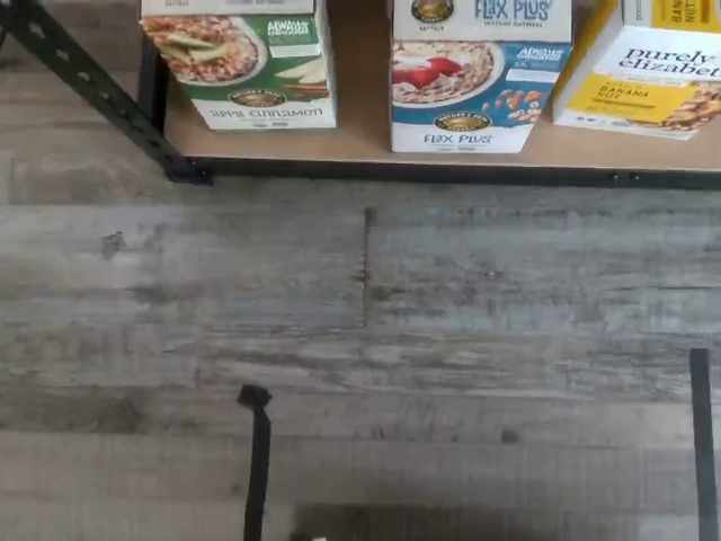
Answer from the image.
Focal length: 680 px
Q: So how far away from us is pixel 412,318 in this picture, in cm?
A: 72.7
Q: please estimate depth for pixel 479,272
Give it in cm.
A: 73.1
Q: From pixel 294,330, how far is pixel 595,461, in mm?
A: 341
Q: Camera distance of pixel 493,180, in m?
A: 0.729
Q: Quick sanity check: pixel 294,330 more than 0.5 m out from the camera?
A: yes
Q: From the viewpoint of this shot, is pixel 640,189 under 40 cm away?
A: no
